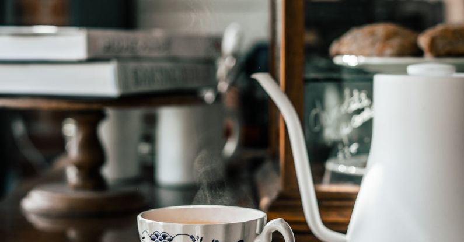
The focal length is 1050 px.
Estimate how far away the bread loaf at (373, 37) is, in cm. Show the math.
Edges: (329, 47), (419, 47)
True size ≈ 10.1 cm
Size in the image = 419 − 329 = 90 px
Distance from the camera = focal length × true size ÷ size in the image = 1050 × 10.1 ÷ 90 = 117.8 cm
